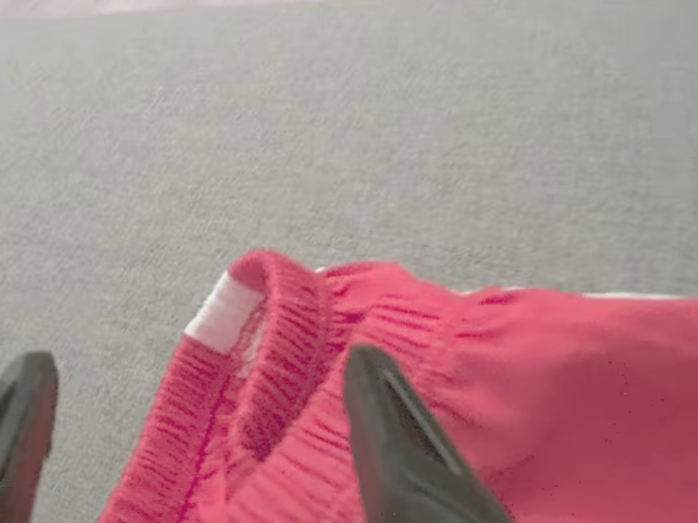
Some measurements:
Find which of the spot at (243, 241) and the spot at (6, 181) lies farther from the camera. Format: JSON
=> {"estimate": "spot at (6, 181)"}
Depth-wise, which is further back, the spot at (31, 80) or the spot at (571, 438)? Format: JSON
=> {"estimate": "spot at (31, 80)"}
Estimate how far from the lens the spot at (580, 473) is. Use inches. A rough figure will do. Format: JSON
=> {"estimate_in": 5}
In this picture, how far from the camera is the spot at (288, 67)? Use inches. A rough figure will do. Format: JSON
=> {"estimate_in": 13}
